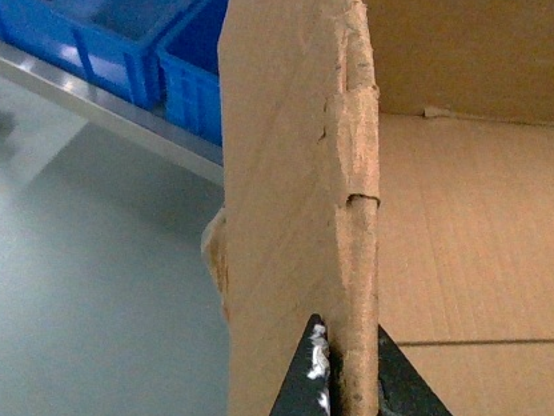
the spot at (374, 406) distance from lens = 7.4 cm
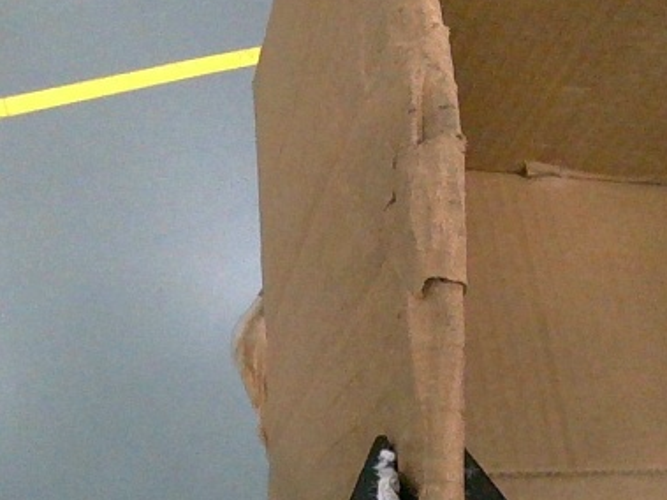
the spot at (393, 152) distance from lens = 10.3 cm
